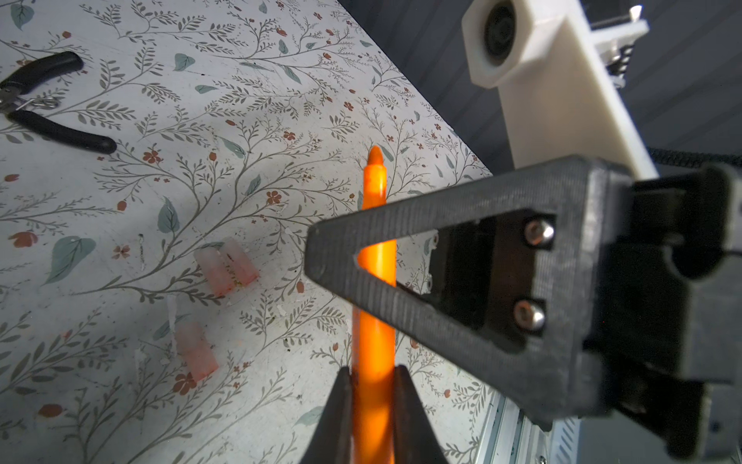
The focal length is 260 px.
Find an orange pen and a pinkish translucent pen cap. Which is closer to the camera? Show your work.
Orange pen: pixel (377, 256), depth ≈ 8.5 cm
Pinkish translucent pen cap: pixel (235, 256), depth ≈ 22.2 cm
Depths: 8.5 < 22.2
Closer to the camera: orange pen
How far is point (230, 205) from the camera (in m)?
0.248
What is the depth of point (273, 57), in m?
0.370
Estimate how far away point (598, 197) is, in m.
0.068
